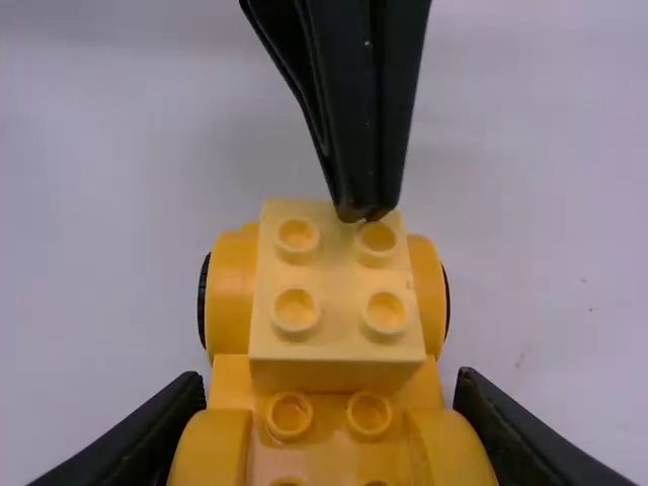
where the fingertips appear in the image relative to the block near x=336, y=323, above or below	below
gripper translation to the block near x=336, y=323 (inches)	right: 0.1 / up: 1.1 / back: 0.4
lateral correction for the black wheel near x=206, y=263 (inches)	left: 1.2
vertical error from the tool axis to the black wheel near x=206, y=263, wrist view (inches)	up: 1.1
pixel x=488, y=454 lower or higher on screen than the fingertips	lower
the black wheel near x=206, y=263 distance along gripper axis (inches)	0.6
